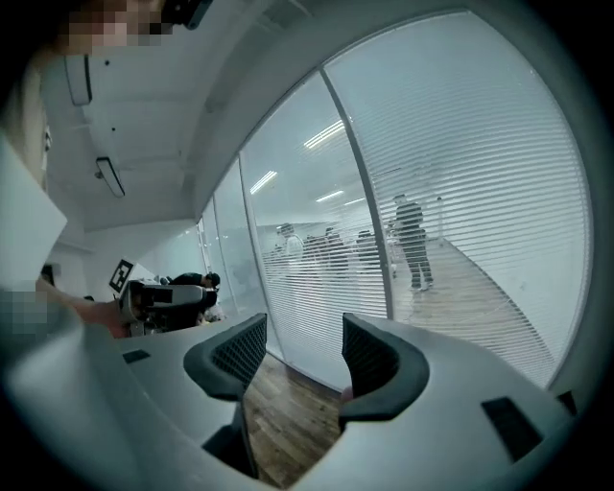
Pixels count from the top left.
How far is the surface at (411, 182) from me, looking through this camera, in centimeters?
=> 48.2 cm.
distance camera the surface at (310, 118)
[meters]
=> 0.718 m.
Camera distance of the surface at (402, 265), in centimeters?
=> 55.3 cm.
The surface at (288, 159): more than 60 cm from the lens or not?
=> Yes.
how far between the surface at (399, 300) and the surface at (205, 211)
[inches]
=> 124.8 in.
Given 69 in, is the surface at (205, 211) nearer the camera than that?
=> No.
